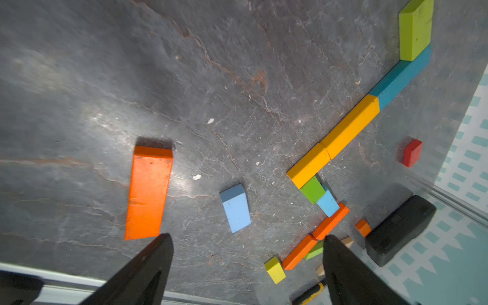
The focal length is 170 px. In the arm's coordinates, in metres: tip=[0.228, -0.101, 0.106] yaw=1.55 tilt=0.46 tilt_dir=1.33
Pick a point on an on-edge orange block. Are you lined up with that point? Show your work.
On-edge orange block: pixel (151, 160)
Spot straight below the gripper: (203, 152)
Gap right in the image ≈ -0.043 m
Gap up in the image ≈ 0.014 m, ignoring height (the point only appears below the landing spot because of the viewpoint)
Image right, in the arm's axes = (cos(yaw), sin(yaw)) = (cos(1.55), sin(1.55)) = (0.021, 1.000)
Image up, in the arm's axes = (-sin(yaw), cos(yaw)) = (-1.000, 0.021)
Move = gap right · image right + gap up · image up = -0.043 · (0.021, 1.000) + 0.014 · (-1.000, 0.021) = (-0.015, -0.043) m
New position = tip + move = (0.228, -0.101) + (-0.015, -0.043) = (0.213, -0.144) m
Distance to move = √((-0.015)² + (-0.043)²) = 0.046 m
Lined up (within 0.02 m)? 0.046 ≥ 0.02, so no
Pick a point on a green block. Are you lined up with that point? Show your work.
Green block: pixel (415, 14)
Spot straight below the gripper: (203, 152)
Gap right in the image ≈ 0.239 m
Gap up in the image ≈ 0.109 m
Image right, in the arm's axes = (cos(yaw), sin(yaw)) = (cos(1.55), sin(1.55)) = (0.021, 1.000)
Image up, in the arm's axes = (-sin(yaw), cos(yaw)) = (-1.000, 0.021)
Move = gap right · image right + gap up · image up = 0.239 · (0.021, 1.000) + 0.109 · (-1.000, 0.021) = (-0.104, 0.241) m
New position = tip + move = (0.228, -0.101) + (-0.104, 0.241) = (0.124, 0.140) m
Distance to move = √((-0.104)² + 0.241²) = 0.262 m
Lined up (within 0.02 m)? 0.262 ≥ 0.02, so no
